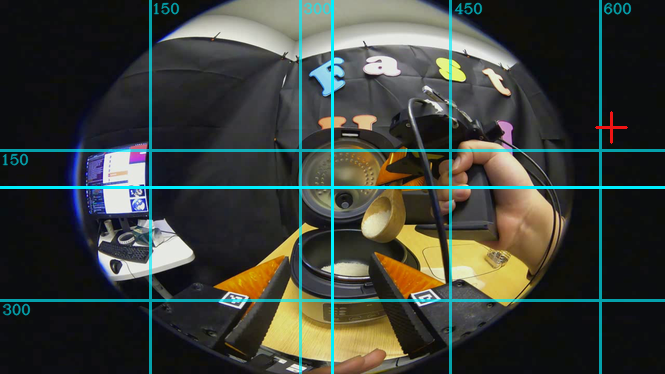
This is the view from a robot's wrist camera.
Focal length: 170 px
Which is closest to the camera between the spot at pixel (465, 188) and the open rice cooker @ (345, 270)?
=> Pretty sure it's the spot at pixel (465, 188).
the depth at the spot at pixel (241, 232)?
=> Its depth is about 75.6 cm.
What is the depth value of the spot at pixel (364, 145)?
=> I'd say 28.8 cm.
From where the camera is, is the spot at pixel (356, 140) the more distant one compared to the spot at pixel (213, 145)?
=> no
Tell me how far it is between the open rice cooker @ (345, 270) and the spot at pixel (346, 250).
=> I'd say 5.3 cm.
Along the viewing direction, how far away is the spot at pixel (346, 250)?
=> 34.6 cm.
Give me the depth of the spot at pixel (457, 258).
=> Around 36.7 cm.
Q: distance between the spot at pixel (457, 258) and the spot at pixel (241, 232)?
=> Approximately 96.2 cm.
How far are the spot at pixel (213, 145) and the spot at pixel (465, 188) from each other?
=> approx 90.0 cm
